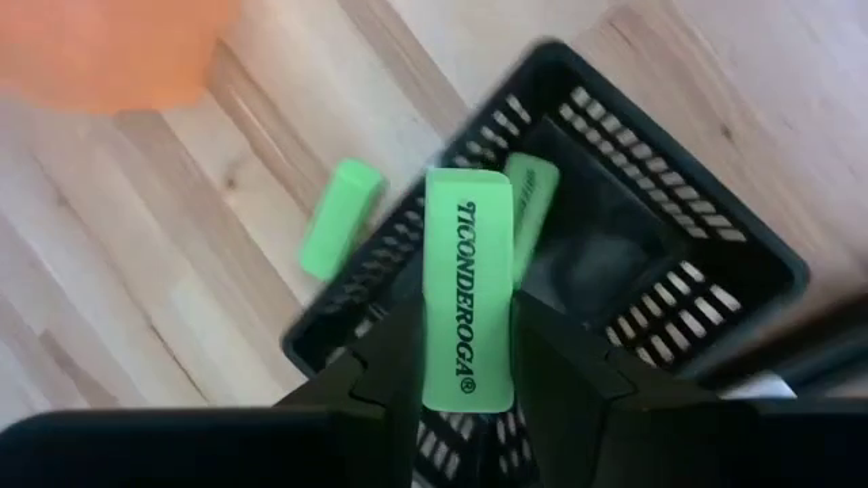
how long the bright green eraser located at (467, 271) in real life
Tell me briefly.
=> About 5.6 cm, I think.
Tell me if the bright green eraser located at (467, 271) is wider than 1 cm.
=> Yes
